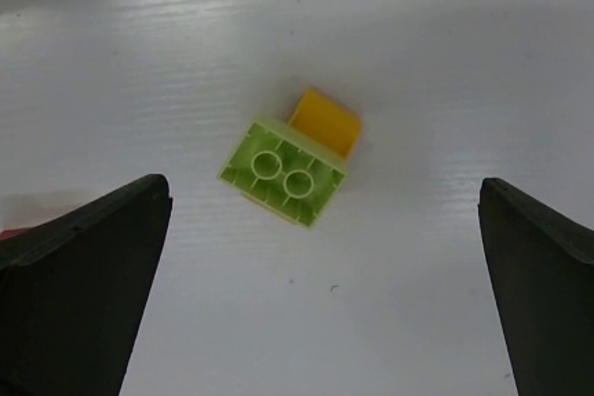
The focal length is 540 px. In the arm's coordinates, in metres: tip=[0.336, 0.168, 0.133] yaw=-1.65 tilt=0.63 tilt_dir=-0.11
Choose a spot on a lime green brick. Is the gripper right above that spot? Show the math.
Lime green brick: at (277, 166)
Spot straight below the gripper: (326, 106)
Error right in the picture ≈ -0.021 m
Error up in the picture ≈ -0.021 m
Picture right, in the arm's axes = (cos(yaw), sin(yaw)) = (cos(-1.65), sin(-1.65)) = (-0.079, -0.997)
Picture up, in the arm's axes = (-sin(yaw), cos(yaw)) = (0.997, -0.079)
Move = error right · picture right + error up · picture up = -0.021 · (-0.079, -0.997) + (-0.021) · (0.997, -0.079) = (-0.019, 0.023) m
New position = tip + move = (0.336, 0.168) + (-0.019, 0.023) = (0.317, 0.191) m
Length of the move = √((-0.019)² + 0.023²) = 0.030 m
Lined up (within 0.02 m)? 0.030 ≥ 0.02, so no
